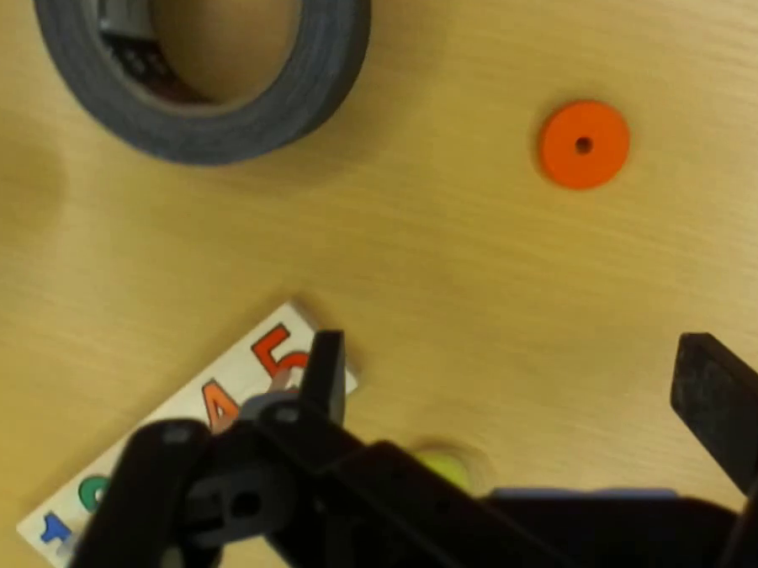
Width-wise, the orange disc near (585, 131) comes in at 4 cm.
The orange disc near (585, 131) appears at a camera distance of 26 cm.
